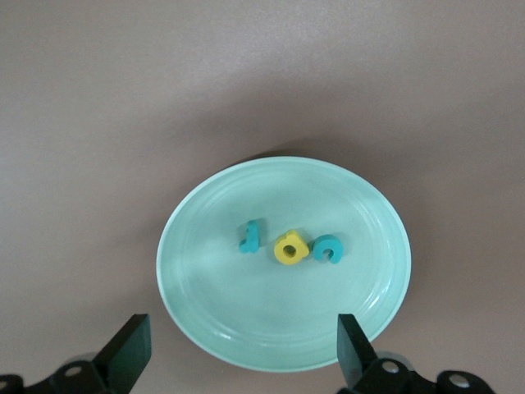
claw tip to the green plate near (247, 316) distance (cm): 12.1
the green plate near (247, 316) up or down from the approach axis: down
